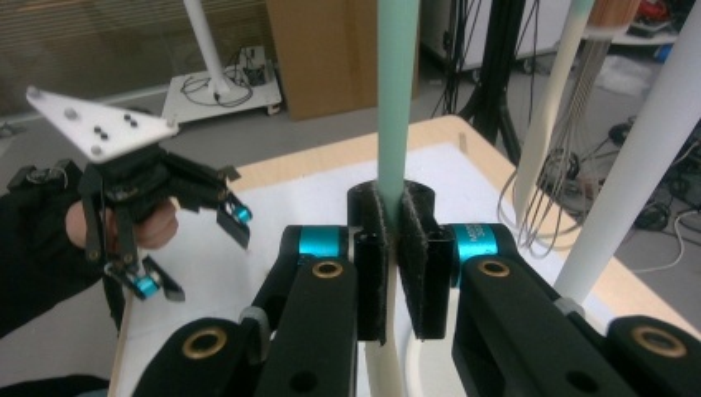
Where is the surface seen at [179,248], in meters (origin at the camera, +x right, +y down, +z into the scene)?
(-0.235, 0.070, 0.491)

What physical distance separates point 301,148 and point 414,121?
1.958ft

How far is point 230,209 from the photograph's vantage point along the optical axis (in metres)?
0.319

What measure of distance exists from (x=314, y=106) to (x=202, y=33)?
2.321ft

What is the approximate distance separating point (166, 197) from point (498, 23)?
48.78 inches

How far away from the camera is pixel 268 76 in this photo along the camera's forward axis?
213.6 cm

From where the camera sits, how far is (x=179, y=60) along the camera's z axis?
231.0 cm

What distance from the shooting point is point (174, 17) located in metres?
2.147

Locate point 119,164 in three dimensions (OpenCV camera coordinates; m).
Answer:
(-0.176, -0.025, 0.272)

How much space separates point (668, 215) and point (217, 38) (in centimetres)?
240.1

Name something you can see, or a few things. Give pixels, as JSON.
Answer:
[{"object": "green handle", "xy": [395, 91]}]

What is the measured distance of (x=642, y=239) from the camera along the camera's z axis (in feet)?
3.950

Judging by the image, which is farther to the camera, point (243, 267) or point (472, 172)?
point (472, 172)

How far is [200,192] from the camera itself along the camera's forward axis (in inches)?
12.25

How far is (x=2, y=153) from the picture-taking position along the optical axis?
78.33 inches

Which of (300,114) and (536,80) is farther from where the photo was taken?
(536,80)

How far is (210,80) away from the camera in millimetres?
2247

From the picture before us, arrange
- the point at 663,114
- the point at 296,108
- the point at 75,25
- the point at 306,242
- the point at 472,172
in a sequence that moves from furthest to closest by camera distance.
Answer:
1. the point at 75,25
2. the point at 296,108
3. the point at 472,172
4. the point at 663,114
5. the point at 306,242
